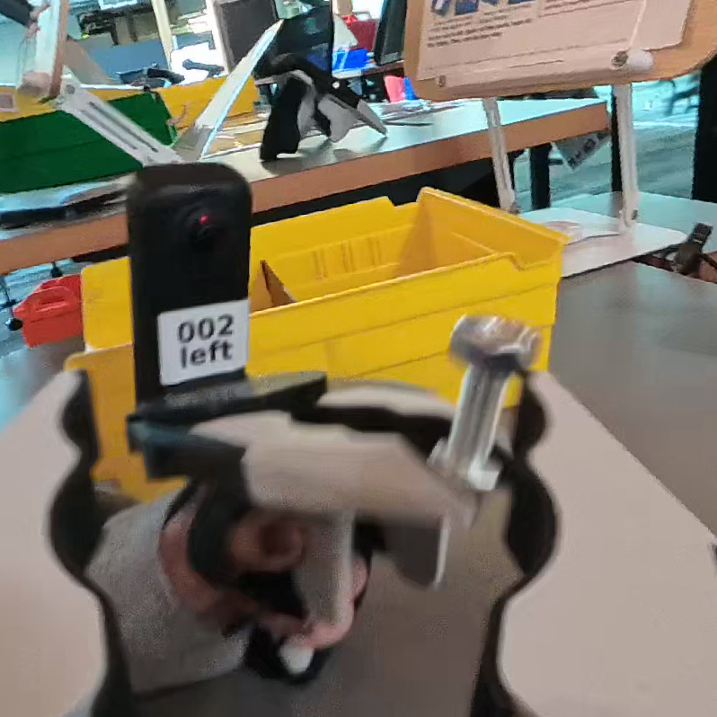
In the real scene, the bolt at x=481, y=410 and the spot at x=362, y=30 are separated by 213.2 in, point to point.
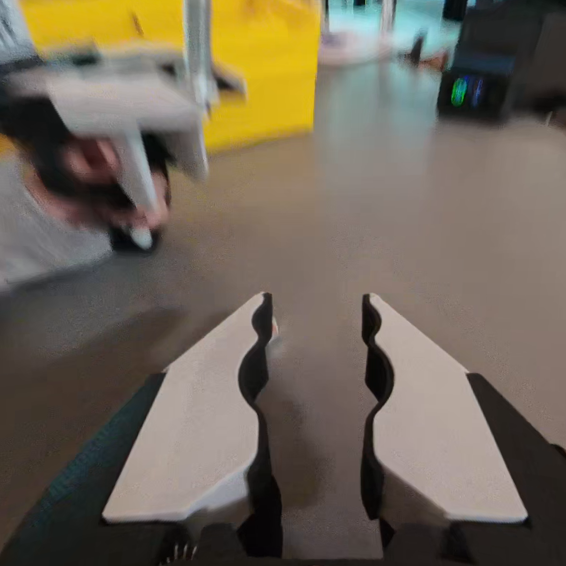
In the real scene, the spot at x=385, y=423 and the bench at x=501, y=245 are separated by 9.0 in, point to point.
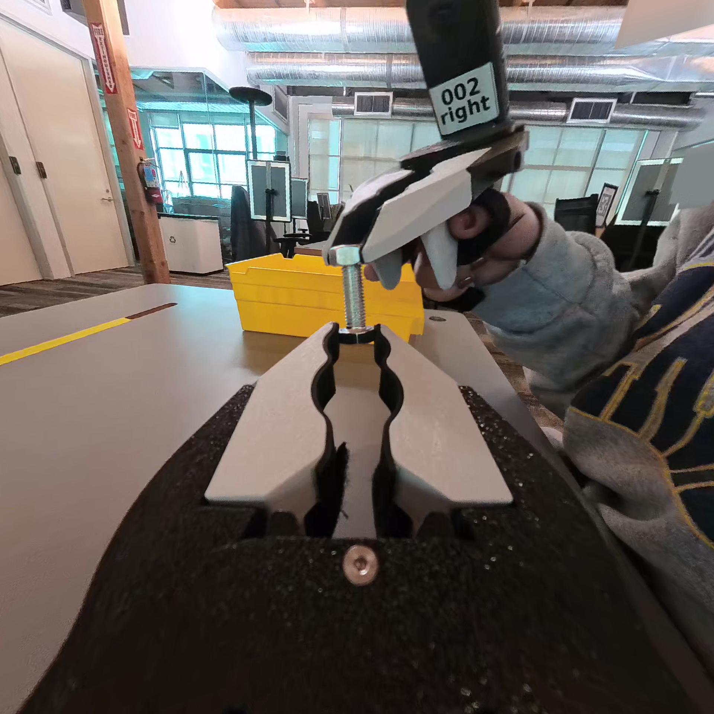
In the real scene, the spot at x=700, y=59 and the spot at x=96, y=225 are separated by 302.0 in, point to point.
